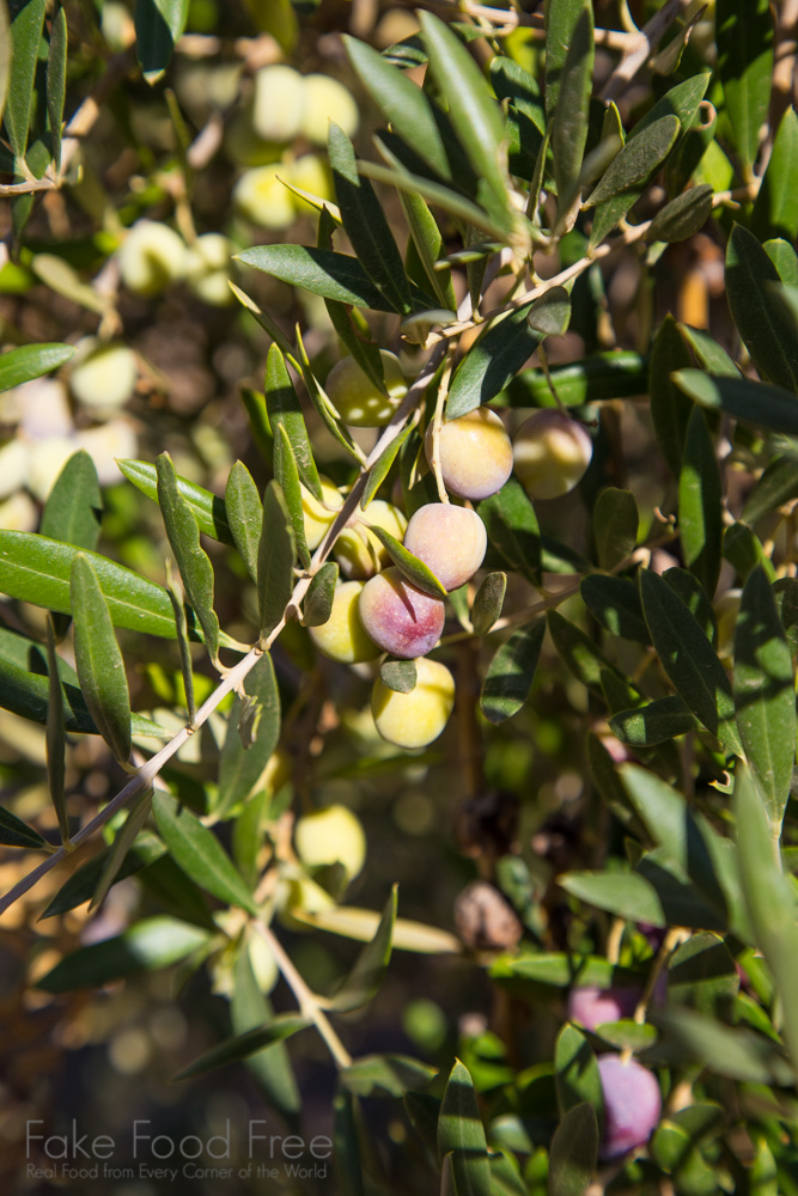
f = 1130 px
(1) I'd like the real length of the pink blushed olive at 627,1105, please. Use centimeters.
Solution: 2.3 centimeters
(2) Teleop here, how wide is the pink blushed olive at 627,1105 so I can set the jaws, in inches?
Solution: 0.5 inches
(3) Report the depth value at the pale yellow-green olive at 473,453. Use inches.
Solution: 9.1 inches
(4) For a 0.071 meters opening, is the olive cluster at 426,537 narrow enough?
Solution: yes
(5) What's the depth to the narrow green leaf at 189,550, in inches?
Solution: 8.7 inches
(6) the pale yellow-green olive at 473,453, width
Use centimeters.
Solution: 1.7 centimeters
